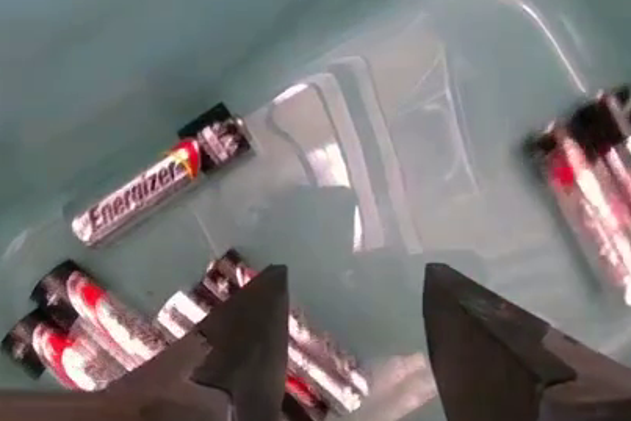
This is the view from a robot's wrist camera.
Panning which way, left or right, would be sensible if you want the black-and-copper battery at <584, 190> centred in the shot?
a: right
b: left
a

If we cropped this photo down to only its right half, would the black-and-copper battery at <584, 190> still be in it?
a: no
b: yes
b

